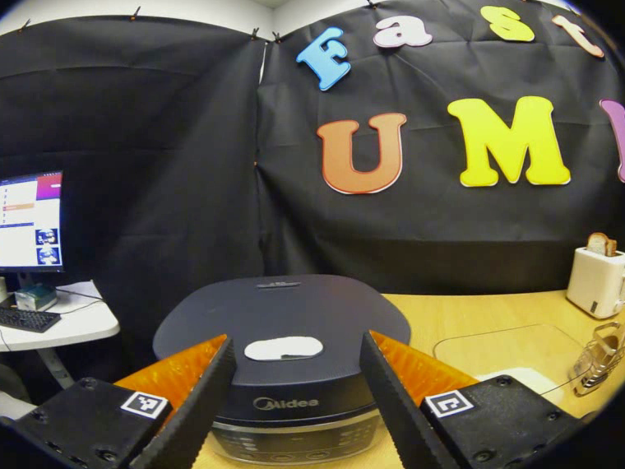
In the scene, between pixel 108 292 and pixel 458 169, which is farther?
pixel 108 292

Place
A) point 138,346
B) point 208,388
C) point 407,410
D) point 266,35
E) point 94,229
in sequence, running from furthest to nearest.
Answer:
1. point 266,35
2. point 138,346
3. point 94,229
4. point 208,388
5. point 407,410

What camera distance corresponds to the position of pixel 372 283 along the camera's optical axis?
2.624ft

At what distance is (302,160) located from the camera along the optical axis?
899 millimetres

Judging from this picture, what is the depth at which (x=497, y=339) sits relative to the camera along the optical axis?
1.269 feet

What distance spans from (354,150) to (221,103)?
58.5cm

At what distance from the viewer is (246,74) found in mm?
935

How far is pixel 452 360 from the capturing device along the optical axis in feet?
1.166

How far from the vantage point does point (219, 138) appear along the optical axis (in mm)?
904

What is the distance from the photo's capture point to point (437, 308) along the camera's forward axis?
0.597 meters

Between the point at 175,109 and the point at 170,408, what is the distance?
1032mm

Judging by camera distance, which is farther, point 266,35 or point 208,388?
point 266,35

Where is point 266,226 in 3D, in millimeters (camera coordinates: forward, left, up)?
(1002, 176, 34)

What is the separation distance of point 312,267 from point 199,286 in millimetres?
434

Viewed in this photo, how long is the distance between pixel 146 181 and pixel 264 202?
0.458 metres

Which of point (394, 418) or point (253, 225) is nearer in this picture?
point (394, 418)

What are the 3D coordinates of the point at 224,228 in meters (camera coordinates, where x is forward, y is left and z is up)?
(0.942, 0.331, 0.026)

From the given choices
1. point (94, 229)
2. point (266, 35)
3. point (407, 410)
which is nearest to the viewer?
point (407, 410)

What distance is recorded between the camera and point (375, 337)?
140 millimetres

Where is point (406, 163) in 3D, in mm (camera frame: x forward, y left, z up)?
(709, -278, 235)

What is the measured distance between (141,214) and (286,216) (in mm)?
531

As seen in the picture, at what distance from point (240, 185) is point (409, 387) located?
985 millimetres

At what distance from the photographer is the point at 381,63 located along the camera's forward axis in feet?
2.326
